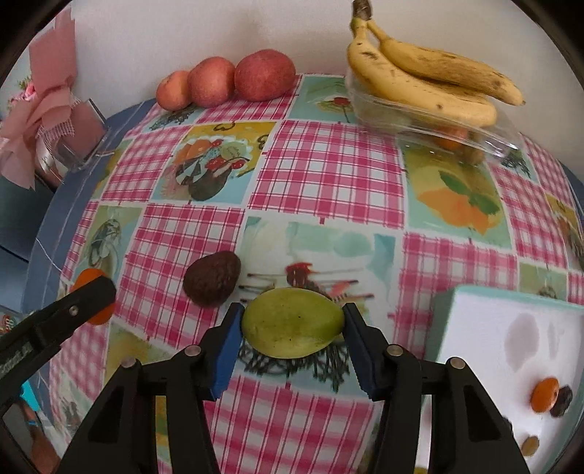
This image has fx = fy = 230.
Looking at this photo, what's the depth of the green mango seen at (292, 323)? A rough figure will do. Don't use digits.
nine centimetres
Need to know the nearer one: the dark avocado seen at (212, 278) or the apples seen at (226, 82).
the dark avocado
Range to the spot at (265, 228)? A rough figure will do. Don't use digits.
sixteen centimetres
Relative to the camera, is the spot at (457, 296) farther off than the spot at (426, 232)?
nope
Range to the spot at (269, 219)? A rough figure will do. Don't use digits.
sixteen centimetres
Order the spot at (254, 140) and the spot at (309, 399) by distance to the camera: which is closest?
the spot at (309, 399)
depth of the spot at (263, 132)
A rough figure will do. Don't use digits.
twenty centimetres
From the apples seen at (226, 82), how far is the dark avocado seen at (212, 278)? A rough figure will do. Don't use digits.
twenty-four centimetres
